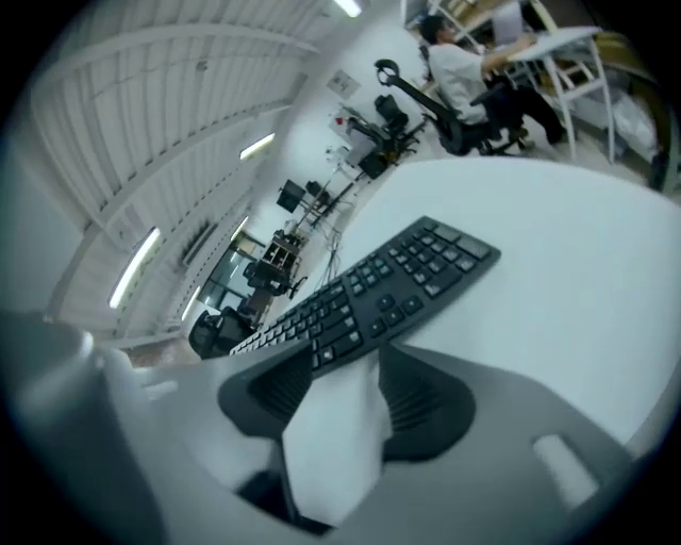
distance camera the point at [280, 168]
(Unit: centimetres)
430.8 centimetres
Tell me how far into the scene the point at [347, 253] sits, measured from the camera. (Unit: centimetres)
42.0 centimetres
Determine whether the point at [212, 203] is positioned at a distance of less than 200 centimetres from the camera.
nope
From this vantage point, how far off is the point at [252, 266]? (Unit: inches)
98.0 inches
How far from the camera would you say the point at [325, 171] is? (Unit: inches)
162.0 inches
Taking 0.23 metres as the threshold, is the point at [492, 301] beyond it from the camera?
nope
